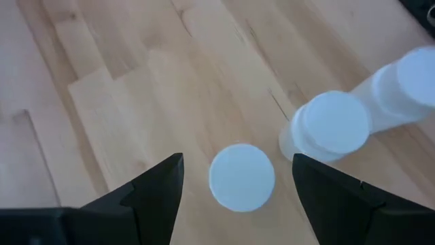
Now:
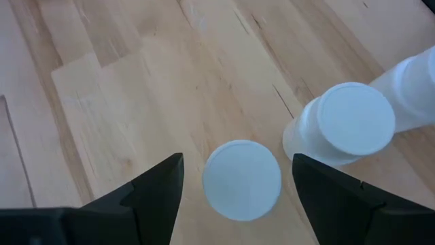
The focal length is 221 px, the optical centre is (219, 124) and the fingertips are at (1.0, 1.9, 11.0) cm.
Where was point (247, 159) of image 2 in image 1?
[245, 160]
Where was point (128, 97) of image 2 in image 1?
[138, 106]
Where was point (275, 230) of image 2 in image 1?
[274, 220]
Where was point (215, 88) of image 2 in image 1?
[216, 95]
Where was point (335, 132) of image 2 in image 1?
[320, 135]
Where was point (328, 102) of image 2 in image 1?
[313, 109]
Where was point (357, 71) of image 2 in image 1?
[345, 73]
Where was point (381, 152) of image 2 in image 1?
[363, 150]
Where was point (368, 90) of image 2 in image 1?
[346, 99]
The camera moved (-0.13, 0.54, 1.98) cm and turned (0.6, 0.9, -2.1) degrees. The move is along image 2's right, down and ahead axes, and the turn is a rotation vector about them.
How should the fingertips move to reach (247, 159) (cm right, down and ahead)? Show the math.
In image 1: (245, 160)
Lens distortion: small
Without the rotation = (245, 160) rotated by (-0.6, -0.9, 2.1) degrees = (240, 163)
Disparity in x = 240 - 247 = -7 px, too small to triangulate
Depth: about 10.3 cm
Right of the camera = (x - centre x) * depth / focal length = (247 - 219) * 10.3 / 221 = 1.3 cm
Down from the camera = (y - centre y) * depth / focal length = (159 - 124) * 10.3 / 221 = 1.6 cm
From the fingertips = (right, down, depth) - fingertips = (1.3, 1.6, 10.3) - (1.0, 1.9, 11.0) = (0.3, -0.3, -0.7) cm
Between the fingers? yes
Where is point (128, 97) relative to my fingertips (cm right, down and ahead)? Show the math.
In image 1: (138, 106)
Lens distortion: small
Without the rotation = (138, 106) rotated by (-0.6, -0.9, 2.1) degrees = (135, 105)
Disparity in y = 105 - 97 = 8 px, too small to triangulate
Depth: about 19.3 cm
Right of the camera = (x - centre x) * depth / focal length = (128 - 219) * 19.3 / 221 = -7.9 cm
Down from the camera = (y - centre y) * depth / focal length = (97 - 124) * 19.3 / 221 = -2.4 cm
From the fingertips = (right, down, depth) - fingertips = (-7.9, -2.4, 19.3) - (1.0, 1.9, 11.0) = (-8.9, -4.3, 8.3) cm
Between the fingers? no
